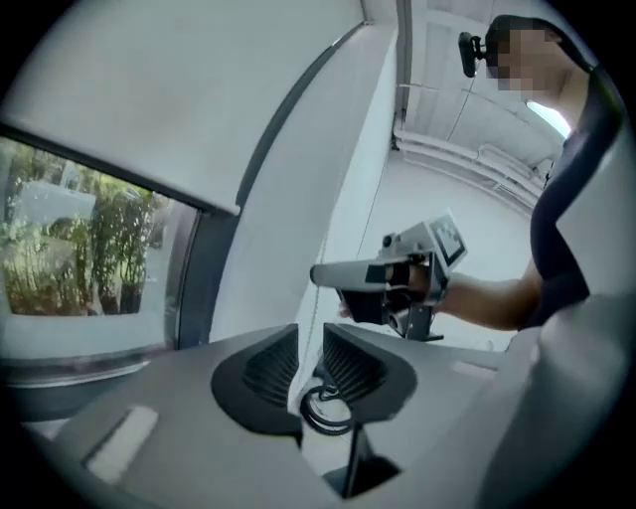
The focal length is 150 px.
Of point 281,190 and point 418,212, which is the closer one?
point 281,190

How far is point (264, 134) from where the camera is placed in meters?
0.32

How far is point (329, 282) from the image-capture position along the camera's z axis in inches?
5.86

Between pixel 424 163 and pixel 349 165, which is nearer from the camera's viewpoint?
pixel 349 165

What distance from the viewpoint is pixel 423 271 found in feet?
0.48

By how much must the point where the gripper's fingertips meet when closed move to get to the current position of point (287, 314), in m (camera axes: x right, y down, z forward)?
(-0.059, 0.069, 0.168)

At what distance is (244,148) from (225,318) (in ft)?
1.41

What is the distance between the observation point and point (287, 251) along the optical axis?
0.29 metres

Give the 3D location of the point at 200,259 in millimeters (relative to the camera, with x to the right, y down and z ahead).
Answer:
(-305, 22, 348)

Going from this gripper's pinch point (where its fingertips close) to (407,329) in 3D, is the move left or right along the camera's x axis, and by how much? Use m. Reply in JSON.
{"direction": "right", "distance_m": 0.098}

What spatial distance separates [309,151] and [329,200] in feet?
0.46

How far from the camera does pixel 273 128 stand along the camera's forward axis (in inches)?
13.06

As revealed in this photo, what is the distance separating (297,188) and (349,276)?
0.772ft

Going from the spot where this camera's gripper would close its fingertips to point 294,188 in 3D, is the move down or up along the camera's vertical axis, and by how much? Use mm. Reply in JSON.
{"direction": "up", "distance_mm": 190}

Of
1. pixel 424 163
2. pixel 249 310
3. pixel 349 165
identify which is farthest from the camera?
pixel 424 163

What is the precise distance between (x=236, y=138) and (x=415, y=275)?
42.5 centimetres

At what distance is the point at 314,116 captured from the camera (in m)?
0.31

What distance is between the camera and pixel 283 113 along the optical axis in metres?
0.33

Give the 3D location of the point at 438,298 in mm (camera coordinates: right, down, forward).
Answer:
(129, 48, 125)

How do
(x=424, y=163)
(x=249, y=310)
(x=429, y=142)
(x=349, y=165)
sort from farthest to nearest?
(x=424, y=163), (x=429, y=142), (x=249, y=310), (x=349, y=165)

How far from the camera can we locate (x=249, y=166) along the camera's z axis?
32.5 cm

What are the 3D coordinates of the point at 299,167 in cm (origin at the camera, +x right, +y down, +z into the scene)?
(-3.1, -18.8, 30.8)

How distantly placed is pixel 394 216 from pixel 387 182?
47.6 cm

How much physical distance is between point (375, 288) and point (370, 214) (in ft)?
3.12

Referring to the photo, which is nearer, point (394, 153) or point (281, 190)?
point (281, 190)

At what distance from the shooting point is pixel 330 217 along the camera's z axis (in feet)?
0.89

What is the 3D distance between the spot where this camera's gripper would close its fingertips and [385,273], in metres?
0.08
